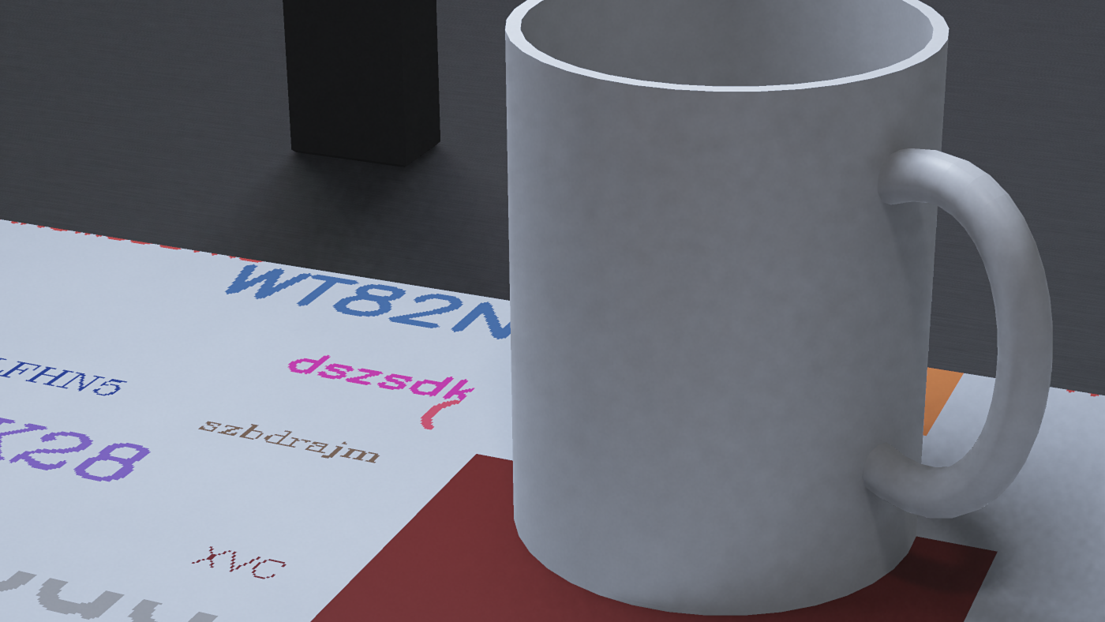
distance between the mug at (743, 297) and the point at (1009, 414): 5.3 centimetres
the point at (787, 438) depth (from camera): 43.0 centimetres
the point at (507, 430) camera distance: 52.2 centimetres
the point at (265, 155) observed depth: 254.8 centimetres
